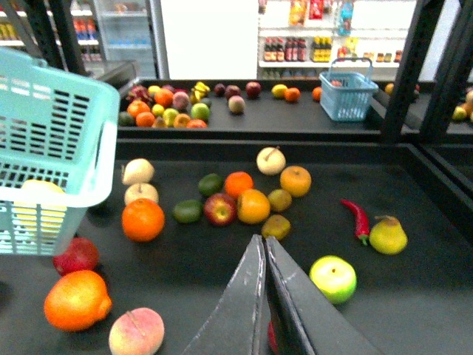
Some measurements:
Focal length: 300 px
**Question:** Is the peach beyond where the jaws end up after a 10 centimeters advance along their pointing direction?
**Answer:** Yes

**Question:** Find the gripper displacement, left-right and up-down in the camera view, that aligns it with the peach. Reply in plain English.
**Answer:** Pointing the fingers straight at the peach calls for a shift of 16.5 centimeters to the left and 36.6 centimeters down.

